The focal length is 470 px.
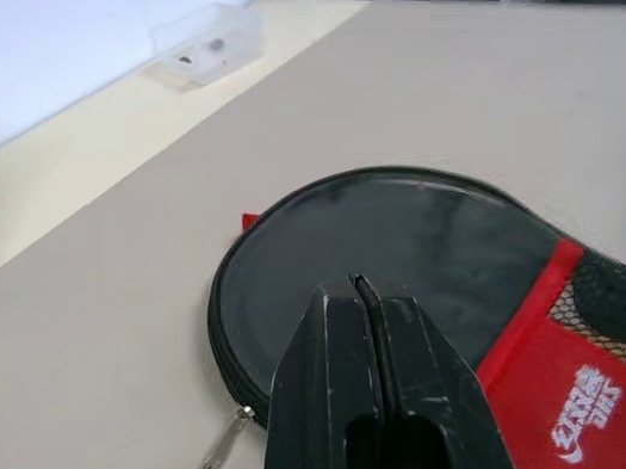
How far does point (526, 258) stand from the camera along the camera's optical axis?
0.238 metres

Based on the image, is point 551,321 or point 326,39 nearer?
point 551,321

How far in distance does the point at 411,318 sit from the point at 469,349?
0.142 m

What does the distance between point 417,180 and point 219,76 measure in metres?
0.326

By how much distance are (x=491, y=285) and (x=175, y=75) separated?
18.28 inches

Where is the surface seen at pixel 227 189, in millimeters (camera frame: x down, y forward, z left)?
(-36, 372, 67)

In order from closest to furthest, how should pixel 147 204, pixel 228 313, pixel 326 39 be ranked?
pixel 228 313
pixel 147 204
pixel 326 39

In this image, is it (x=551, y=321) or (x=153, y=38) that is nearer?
(x=551, y=321)

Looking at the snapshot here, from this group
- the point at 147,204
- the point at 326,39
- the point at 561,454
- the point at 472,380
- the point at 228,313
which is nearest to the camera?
the point at 472,380

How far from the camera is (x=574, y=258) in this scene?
0.225m

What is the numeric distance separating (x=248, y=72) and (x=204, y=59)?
0.056 metres

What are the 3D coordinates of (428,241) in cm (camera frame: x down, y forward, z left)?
(0.4, 25.9, -6.4)

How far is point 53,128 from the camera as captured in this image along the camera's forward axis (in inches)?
20.32

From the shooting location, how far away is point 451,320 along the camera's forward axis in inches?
8.45

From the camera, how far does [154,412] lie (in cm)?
23.0

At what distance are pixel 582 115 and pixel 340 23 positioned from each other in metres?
0.339

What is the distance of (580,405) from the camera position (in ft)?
0.601

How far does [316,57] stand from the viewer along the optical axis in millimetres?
531

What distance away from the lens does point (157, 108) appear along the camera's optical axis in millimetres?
506

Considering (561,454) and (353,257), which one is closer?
(561,454)

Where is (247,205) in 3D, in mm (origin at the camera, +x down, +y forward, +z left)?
(-21, 350, 48)

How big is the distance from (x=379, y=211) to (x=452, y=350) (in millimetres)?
216

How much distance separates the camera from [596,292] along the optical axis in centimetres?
20.9
